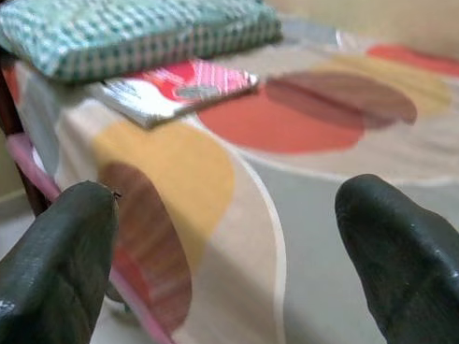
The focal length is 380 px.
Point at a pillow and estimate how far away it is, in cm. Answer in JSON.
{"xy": [106, 29], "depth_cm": 70.4}
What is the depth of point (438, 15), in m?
0.90
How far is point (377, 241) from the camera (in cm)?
8.3
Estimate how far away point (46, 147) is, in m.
0.80
